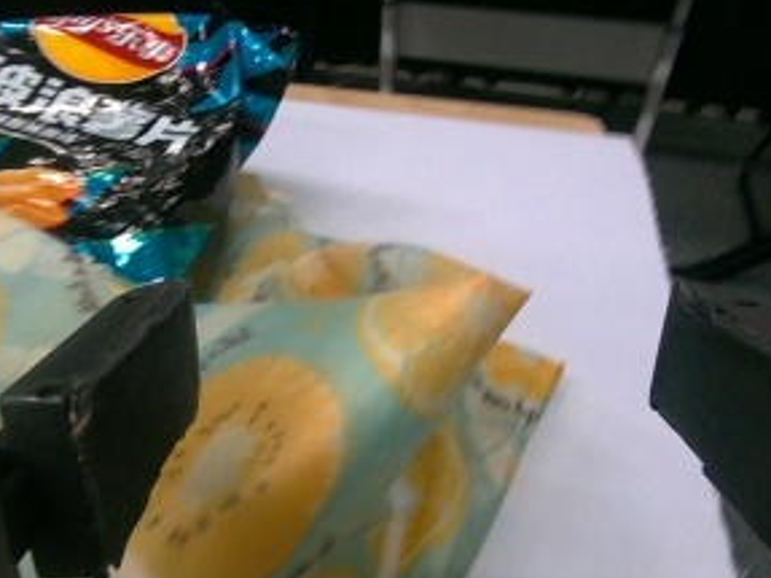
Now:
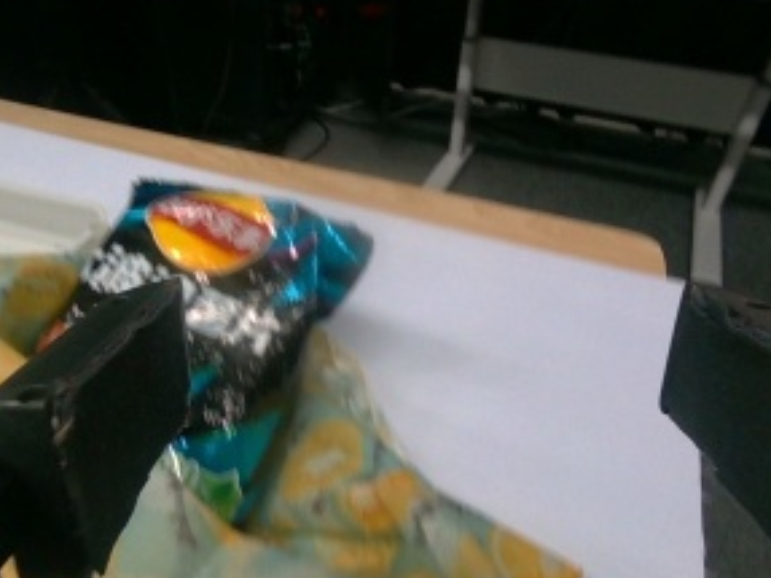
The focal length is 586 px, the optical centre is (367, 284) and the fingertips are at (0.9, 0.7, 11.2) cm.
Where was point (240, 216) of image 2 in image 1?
[145, 28]
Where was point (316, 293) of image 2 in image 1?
[238, 105]
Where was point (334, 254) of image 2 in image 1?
[256, 60]
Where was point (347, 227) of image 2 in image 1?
[270, 30]
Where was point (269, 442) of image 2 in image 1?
[202, 248]
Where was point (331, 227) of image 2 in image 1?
[251, 31]
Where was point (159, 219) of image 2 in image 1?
[46, 29]
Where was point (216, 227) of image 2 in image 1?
[116, 38]
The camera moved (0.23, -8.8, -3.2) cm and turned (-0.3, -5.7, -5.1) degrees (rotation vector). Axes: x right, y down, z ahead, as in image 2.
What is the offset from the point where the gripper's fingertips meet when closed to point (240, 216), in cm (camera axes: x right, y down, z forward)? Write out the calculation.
Match in image 1: (145, 28)
Lens distortion: small
Corrected for the turn = (145, 28) rotated by (0.3, 5.7, 5.1) degrees = (232, 16)
Disparity in y = 16 - 216 = -200 px
Pixels from centre = 16 - 284 = -268 px
Depth = (focal length × move down - pixels from centre × move ahead) / disparity = (586 × (-8.8) - (-268) × (-3.2)) / (-200) = (-5156.8 - 857.6) / (-200) = -6014.4 / (-200) = 30.1 cm
Right of the camera = (x - centre x) × depth / focal length = (240 - 367) × 30.1 / 586 = -6.5 cm
Down from the camera = (y - centre y) × depth / focal length = (216 - 284) × 30.1 / 586 = -3.5 cm
From the fingertips = (right, down, depth) - fingertips = (-6.5, -3.5, 30.1) - (0.9, 0.7, 11.2) = (-7.4, -4.2, 18.9) cm
If I closed now, would that point be between the fingertips? no
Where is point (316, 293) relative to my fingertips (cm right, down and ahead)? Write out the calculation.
Match in image 1: (238, 105)
Lens distortion: small
Corrected for the turn = (238, 105) rotated by (0.3, 5.7, 5.1) degrees = (314, 96)
Disparity in y = 96 - 293 = -197 px
Pixels from centre = 96 - 284 = -188 px
Depth = (focal length × move down - pixels from centre × move ahead) / disparity = (586 × (-8.8) - (-188) × (-3.2)) / (-197) = (-5156.8 - 601.6) / (-197) = -5758.4 / (-197) = 29.2 cm
Right of the camera = (x - centre x) × depth / focal length = (316 - 367) × 29.2 / 586 = -2.5 cm
Down from the camera = (y - centre y) × depth / focal length = (293 - 284) × 29.2 / 586 = 0.4 cm
From the fingertips = (right, down, depth) - fingertips = (-2.5, 0.4, 29.2) - (0.9, 0.7, 11.2) = (-3.4, -0.3, 18.0) cm
If I closed now, would that point be between the fingertips? no
